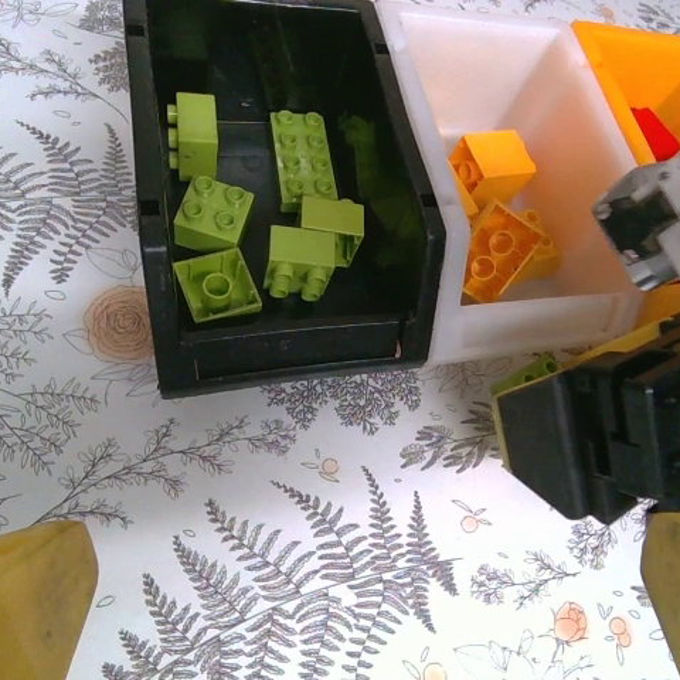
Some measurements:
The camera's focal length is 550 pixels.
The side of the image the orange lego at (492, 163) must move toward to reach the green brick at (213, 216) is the left.
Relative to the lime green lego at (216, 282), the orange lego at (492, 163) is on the right in the image.
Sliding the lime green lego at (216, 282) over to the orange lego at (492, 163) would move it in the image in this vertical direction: up.
